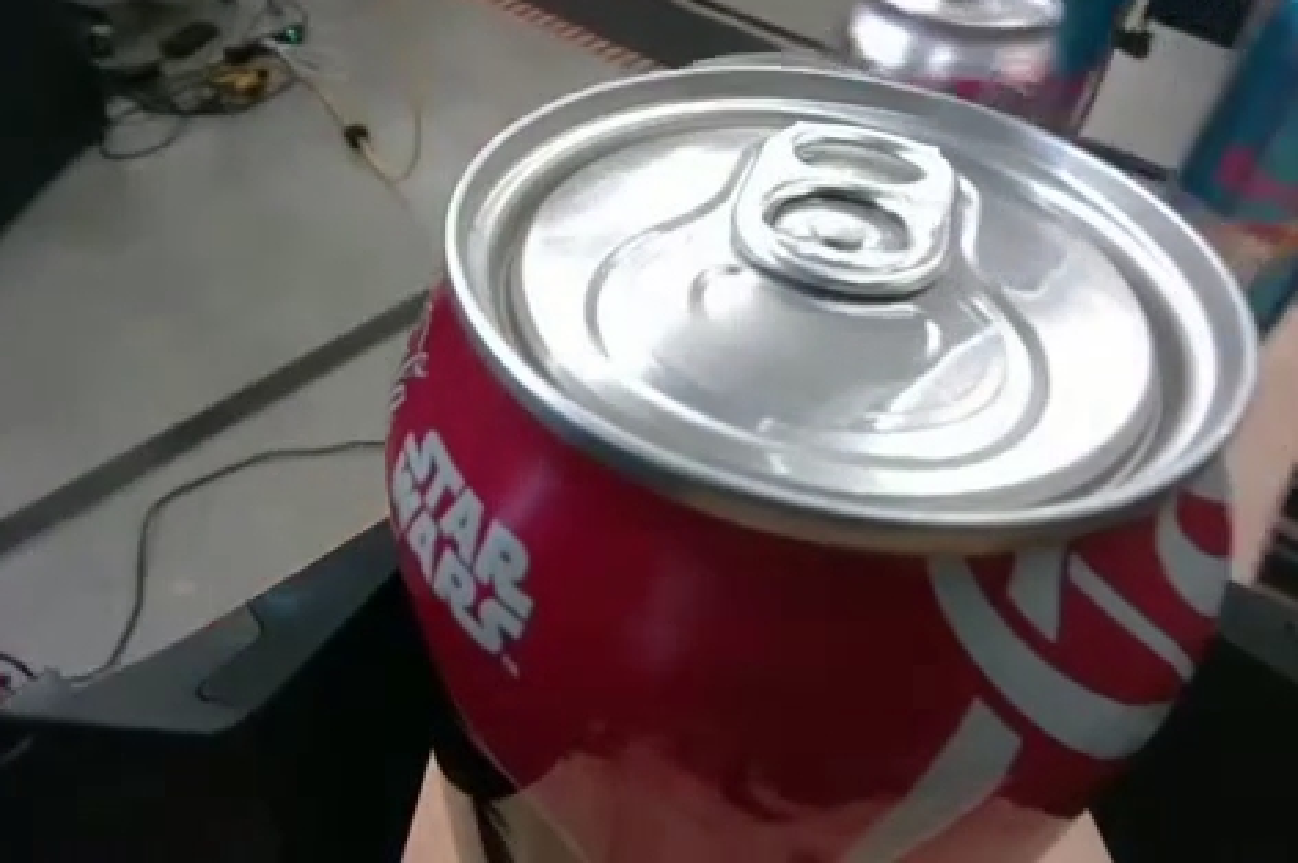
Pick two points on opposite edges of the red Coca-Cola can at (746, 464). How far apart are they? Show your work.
Real span ~ 6.4 cm
Opposite edges: (389, 464), (1219, 464)
Apparent span = 1219 - 389 = 830 px
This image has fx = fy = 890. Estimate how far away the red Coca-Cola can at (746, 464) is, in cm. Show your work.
Depth = focal length * real span / apparent span = 890 * 6.4 / 830 = 6.9 cm
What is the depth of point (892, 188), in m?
0.078
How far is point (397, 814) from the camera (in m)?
0.081
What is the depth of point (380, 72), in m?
2.665
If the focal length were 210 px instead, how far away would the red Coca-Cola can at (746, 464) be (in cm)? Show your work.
Depth = focal length * real span / apparent span = 210 * 6.4 / 830 = 1.6 cm
